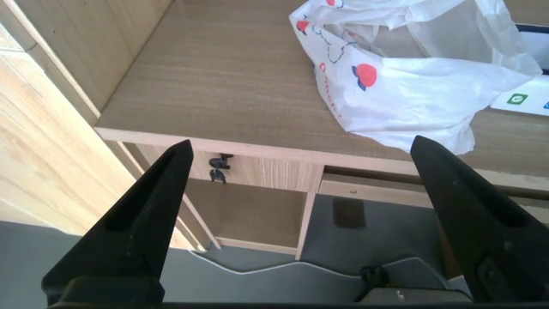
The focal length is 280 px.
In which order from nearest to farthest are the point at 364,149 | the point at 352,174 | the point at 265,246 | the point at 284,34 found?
the point at 364,149 → the point at 352,174 → the point at 284,34 → the point at 265,246

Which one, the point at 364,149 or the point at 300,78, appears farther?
the point at 300,78

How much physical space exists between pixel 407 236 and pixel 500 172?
2.430 feet

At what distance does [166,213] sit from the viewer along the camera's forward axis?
103mm

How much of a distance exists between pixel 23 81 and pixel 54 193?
1.337ft

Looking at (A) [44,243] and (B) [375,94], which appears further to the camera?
(A) [44,243]

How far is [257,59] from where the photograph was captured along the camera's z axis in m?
0.47

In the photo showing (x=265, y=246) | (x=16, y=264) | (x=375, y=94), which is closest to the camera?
(x=375, y=94)

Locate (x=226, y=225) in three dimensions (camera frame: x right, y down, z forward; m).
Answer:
(-0.165, 0.202, 0.924)

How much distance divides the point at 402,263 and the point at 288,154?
80.6cm

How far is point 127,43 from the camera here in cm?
44.3

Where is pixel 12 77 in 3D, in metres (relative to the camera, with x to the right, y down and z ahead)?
(-0.317, -0.104, 0.335)

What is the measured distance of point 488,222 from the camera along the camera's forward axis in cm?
8.3

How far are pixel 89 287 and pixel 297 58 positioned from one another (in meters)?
0.46

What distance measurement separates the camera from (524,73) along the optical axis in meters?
0.33

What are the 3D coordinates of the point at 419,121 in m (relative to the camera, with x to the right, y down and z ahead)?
(0.163, -0.048, 0.322)

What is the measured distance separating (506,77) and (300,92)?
0.25m

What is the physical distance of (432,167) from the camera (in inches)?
4.48

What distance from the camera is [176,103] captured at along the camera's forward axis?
1.350 ft

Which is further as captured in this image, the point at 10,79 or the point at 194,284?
the point at 194,284

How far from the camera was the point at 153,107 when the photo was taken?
40.7cm

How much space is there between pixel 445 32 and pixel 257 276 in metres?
0.84

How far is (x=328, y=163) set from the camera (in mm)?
383
